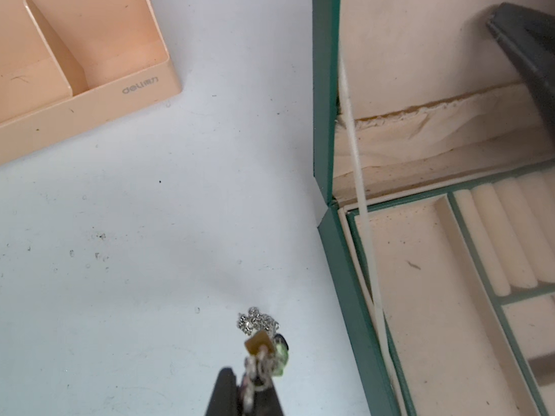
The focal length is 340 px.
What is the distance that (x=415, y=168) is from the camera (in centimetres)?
24.0

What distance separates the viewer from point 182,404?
9.50 inches

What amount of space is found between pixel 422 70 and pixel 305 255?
145mm

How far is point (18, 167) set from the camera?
0.284 m

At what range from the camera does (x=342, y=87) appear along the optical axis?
6.51 inches

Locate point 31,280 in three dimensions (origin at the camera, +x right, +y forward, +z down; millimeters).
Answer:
(-198, 259, 55)

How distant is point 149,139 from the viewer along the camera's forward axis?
295 mm

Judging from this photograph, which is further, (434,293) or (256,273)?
(256,273)

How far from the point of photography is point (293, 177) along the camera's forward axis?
28.9 cm

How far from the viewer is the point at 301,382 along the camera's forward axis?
0.815ft

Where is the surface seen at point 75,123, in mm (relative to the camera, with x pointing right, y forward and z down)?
(-175, 275, -69)

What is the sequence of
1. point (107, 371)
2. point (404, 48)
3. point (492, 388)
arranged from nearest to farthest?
point (404, 48) → point (492, 388) → point (107, 371)

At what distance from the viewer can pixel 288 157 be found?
294 millimetres

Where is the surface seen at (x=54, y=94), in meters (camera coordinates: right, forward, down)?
(-0.193, 0.274, -0.092)

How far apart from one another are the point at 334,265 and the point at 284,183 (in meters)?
0.078

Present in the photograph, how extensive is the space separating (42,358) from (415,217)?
11.21 inches

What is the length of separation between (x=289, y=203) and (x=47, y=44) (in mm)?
218

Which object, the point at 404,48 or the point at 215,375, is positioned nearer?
the point at 404,48

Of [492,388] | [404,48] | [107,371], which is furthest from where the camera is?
[107,371]

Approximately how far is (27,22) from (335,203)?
26.7 cm

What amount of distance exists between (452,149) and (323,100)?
0.112 meters

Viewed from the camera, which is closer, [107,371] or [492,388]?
[492,388]

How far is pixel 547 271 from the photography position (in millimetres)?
220
